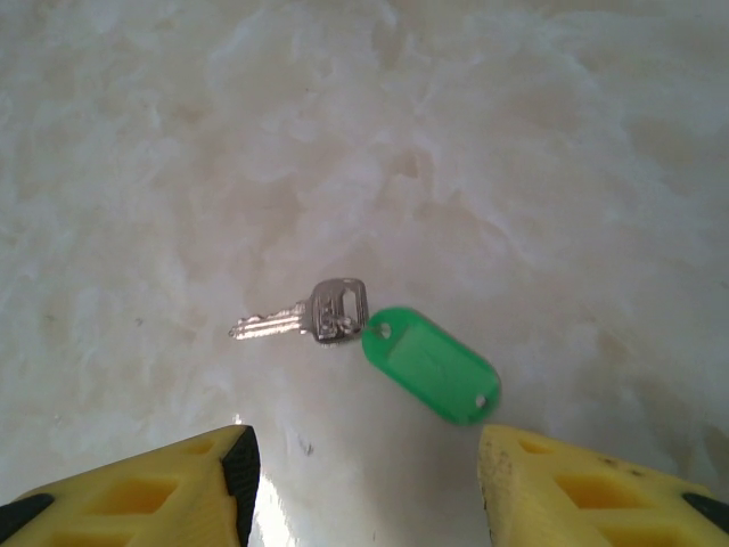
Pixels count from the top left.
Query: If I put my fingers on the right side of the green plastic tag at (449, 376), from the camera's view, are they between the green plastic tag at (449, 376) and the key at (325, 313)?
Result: no
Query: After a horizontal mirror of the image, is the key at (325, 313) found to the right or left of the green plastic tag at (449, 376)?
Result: right
